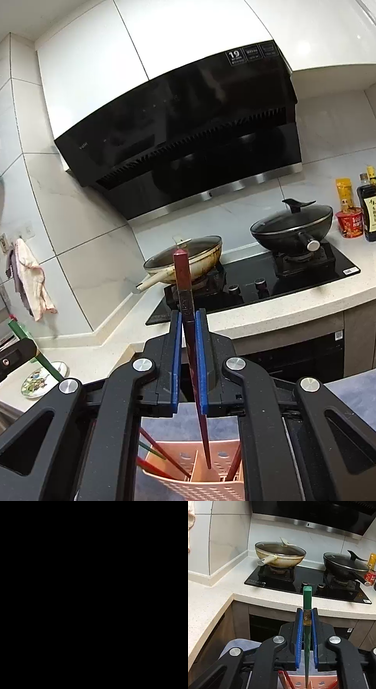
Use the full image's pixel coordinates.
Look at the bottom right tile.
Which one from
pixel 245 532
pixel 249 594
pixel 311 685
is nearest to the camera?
pixel 311 685

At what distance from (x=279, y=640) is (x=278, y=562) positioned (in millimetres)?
711

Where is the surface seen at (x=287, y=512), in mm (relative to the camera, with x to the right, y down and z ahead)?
(24, -583, 893)

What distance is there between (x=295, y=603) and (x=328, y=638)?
0.607m

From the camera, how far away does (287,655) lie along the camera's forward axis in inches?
2.94

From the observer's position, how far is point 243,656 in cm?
7.1

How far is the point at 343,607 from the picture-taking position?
698 mm

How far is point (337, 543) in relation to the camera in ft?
3.430

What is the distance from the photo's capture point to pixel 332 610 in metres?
0.666

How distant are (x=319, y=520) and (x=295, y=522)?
0.184m

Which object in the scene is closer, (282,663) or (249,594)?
(282,663)

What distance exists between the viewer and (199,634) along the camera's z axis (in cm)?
42.3

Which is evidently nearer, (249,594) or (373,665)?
(373,665)

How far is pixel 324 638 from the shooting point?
0.268 feet

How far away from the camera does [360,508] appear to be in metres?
0.712

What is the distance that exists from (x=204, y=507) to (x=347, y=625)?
947 millimetres

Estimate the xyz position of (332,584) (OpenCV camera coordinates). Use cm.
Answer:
(32.9, -6.8, 88.9)
